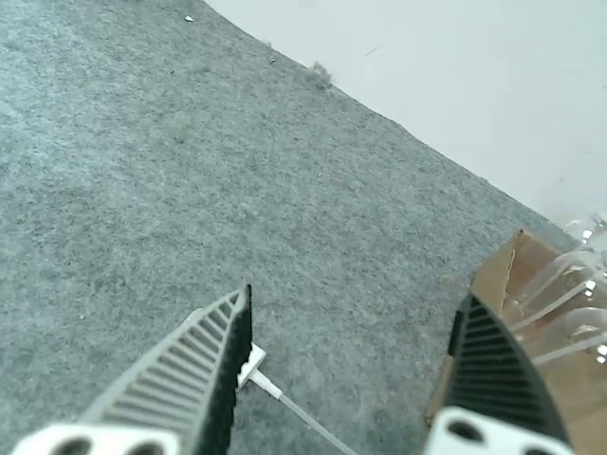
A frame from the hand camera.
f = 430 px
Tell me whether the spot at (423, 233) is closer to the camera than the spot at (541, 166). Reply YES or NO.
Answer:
YES
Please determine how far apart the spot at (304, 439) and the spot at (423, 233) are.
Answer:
154 millimeters or so.
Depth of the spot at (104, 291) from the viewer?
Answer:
Depth: 200 millimeters.
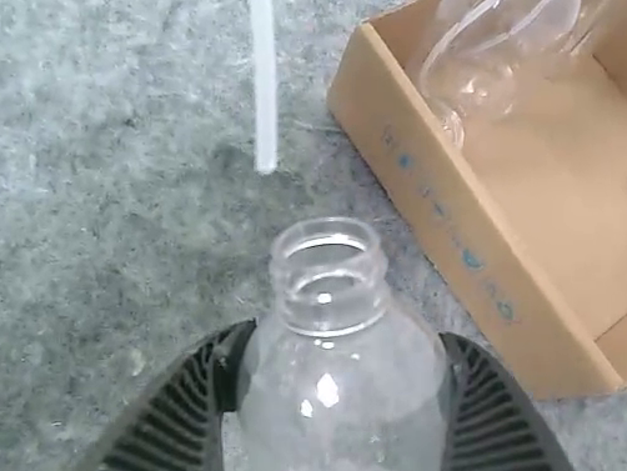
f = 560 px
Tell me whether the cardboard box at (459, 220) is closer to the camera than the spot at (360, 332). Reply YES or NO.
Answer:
NO
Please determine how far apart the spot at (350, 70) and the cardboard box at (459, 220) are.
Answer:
72 millimeters or so.
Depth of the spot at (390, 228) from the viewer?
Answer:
Depth: 242 millimeters.
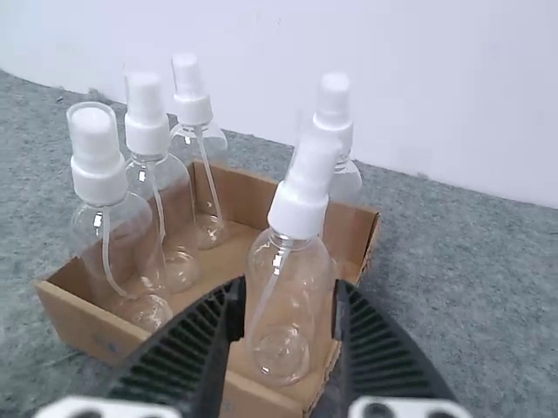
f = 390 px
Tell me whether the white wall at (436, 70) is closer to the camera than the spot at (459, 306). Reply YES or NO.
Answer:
NO
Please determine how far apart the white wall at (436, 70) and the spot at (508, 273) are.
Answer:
182 millimeters or so.
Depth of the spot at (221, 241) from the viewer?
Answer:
Depth: 316 millimeters.
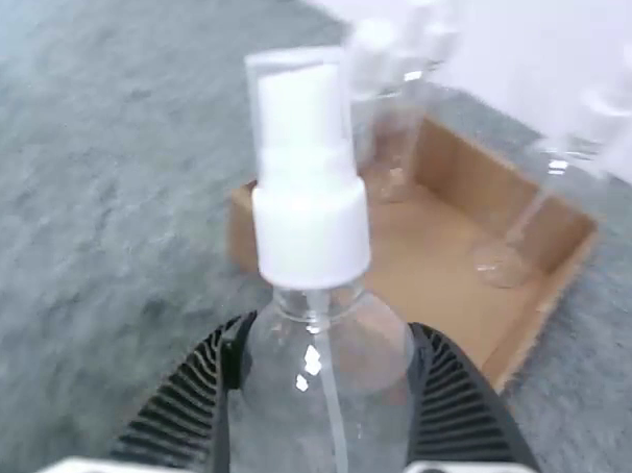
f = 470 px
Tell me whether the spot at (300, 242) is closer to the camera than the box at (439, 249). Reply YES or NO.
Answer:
YES
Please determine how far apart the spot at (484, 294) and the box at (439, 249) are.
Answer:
40 millimeters or so.
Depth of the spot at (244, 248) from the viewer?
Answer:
Depth: 264 millimeters.
